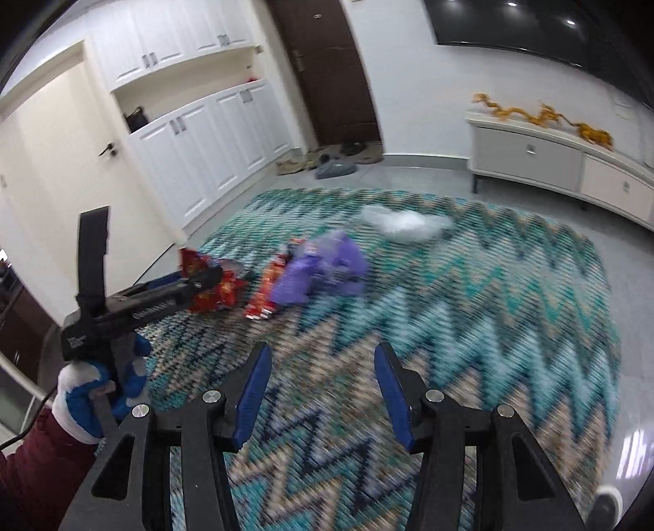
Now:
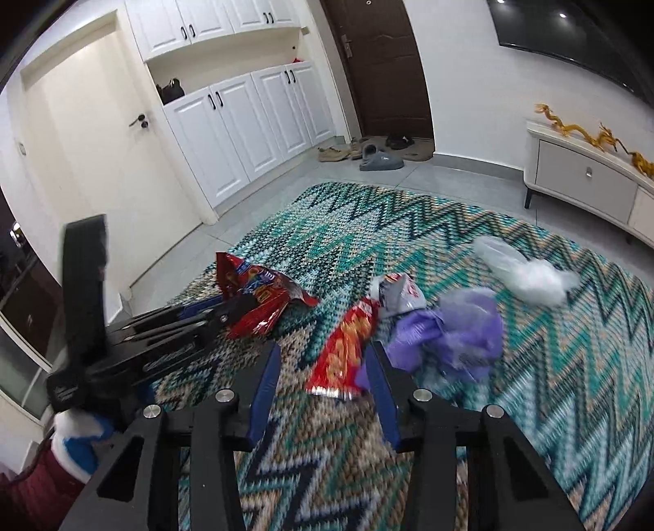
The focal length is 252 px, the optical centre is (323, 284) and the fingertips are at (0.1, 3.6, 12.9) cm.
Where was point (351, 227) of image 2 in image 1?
[299, 222]
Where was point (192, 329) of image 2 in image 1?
[173, 289]
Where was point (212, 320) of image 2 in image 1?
[188, 284]
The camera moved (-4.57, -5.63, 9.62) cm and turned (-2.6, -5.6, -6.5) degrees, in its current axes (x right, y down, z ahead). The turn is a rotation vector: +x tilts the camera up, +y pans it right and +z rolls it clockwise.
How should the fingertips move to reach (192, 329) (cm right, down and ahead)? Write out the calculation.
Same point in image 1: (173, 289)
Lens distortion: too large to triangulate
Estimated depth ≈ 12.9 cm
Right of the camera ≈ -7.5 cm
Down from the camera ≈ 2.5 cm
From the fingertips = (right, down, depth) − fingertips = (-7.5, 2.5, 12.9) − (0.1, 3.6, 12.9) = (-7.6, -1.1, 0.0) cm
Between the fingers? no
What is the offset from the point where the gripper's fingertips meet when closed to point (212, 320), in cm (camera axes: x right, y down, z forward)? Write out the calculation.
Same point in image 1: (188, 284)
Lens distortion: too large to triangulate
Estimated depth ≈ 15.6 cm
Right of the camera ≈ -7.4 cm
Down from the camera ≈ 2.4 cm
From the fingertips = (right, down, depth) − fingertips = (-7.4, 2.4, 15.6) − (0.1, 3.6, 12.9) = (-7.5, -1.2, 2.7) cm
Between the fingers? no
